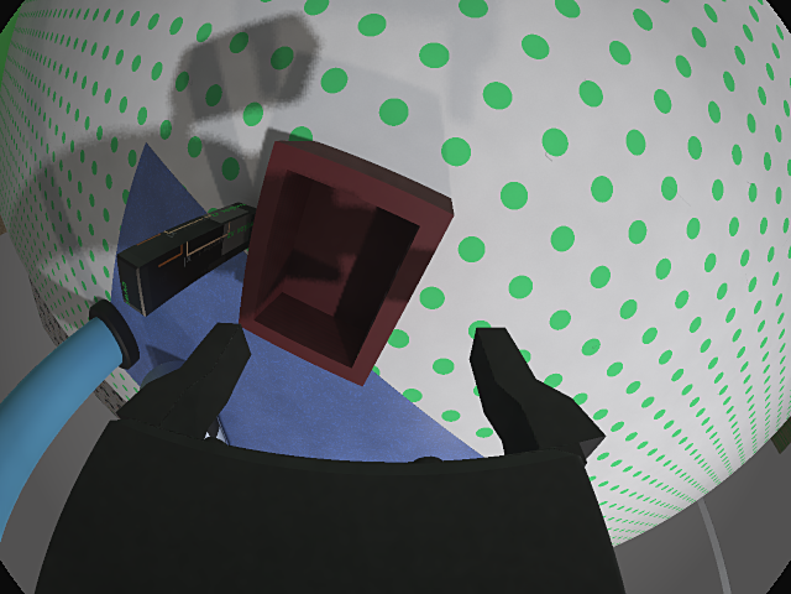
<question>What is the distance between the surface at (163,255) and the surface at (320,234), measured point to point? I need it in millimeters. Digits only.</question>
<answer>77</answer>
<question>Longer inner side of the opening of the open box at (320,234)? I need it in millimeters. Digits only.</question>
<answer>76</answer>
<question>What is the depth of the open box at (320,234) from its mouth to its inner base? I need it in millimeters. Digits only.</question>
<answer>32</answer>
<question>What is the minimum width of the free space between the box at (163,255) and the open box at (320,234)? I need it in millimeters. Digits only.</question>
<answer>20</answer>
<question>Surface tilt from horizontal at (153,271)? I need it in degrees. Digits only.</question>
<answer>90</answer>
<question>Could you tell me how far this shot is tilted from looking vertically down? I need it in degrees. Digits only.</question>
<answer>29</answer>
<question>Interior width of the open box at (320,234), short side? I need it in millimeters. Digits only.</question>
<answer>55</answer>
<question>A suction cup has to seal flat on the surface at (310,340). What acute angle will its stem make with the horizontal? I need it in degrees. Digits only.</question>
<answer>1</answer>
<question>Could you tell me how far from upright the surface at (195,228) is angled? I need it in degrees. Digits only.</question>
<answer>0</answer>
